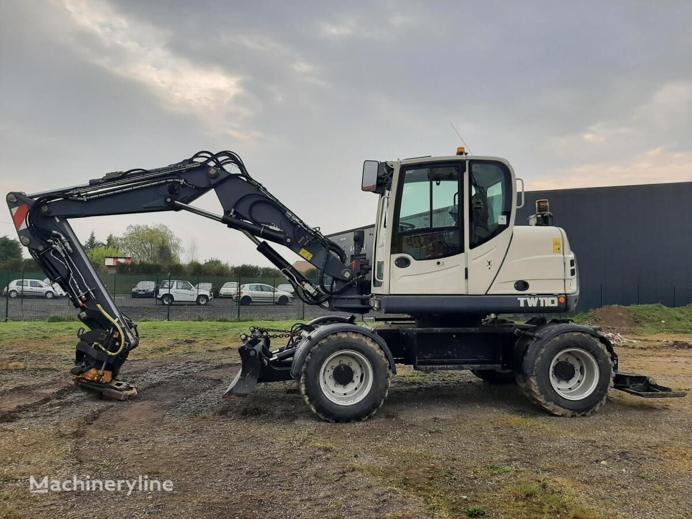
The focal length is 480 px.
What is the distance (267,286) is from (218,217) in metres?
19.9

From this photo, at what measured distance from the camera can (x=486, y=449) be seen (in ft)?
15.7

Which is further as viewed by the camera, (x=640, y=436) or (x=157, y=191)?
(x=157, y=191)

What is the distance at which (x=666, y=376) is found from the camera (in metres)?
8.65

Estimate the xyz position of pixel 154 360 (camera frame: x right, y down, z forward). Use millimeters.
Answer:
(-4032, 2128, 10117)

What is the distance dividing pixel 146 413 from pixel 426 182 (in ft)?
15.0

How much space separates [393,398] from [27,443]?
4.42 m

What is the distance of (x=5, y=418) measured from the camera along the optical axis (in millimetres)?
5559

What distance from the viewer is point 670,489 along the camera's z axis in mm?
3850

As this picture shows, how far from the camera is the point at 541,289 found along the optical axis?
6.25m

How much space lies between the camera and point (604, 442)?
5.00m

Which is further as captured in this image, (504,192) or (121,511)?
(504,192)

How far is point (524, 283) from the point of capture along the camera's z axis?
20.4ft

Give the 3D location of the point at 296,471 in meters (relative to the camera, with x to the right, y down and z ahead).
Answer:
(-0.43, 1.84, 4.18)

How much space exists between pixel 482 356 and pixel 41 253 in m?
6.26

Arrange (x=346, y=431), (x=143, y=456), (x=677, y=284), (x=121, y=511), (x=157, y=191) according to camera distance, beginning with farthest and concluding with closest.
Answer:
(x=677, y=284)
(x=157, y=191)
(x=346, y=431)
(x=143, y=456)
(x=121, y=511)

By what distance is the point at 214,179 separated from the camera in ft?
22.8

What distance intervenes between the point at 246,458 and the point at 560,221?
20.8 meters

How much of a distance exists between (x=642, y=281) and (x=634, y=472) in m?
20.4

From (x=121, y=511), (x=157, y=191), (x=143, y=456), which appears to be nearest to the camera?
(x=121, y=511)

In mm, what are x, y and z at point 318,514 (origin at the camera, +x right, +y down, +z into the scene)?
(-198, 1802, 3398)

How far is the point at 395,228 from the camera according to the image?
617 centimetres

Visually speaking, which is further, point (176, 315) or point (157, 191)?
point (176, 315)
